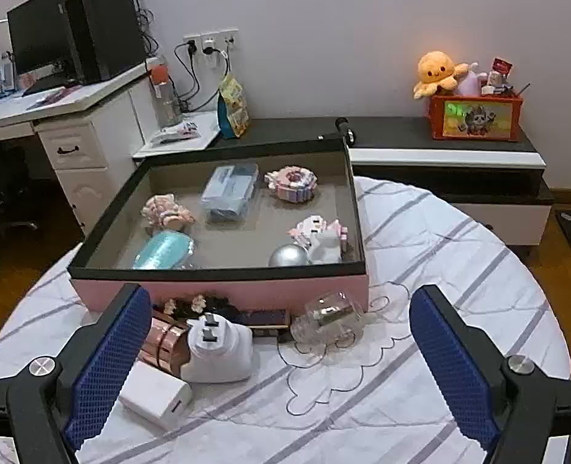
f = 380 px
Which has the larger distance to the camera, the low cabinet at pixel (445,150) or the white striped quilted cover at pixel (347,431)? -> Looks like the low cabinet.
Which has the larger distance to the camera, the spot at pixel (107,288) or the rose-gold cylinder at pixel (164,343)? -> Looks like the spot at pixel (107,288).
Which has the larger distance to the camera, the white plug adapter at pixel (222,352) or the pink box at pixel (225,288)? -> Looks like the pink box.
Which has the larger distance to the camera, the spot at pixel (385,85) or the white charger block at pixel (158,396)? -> Looks like the spot at pixel (385,85).
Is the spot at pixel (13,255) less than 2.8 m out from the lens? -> Yes
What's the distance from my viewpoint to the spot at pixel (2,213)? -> That's 172.0 cm.
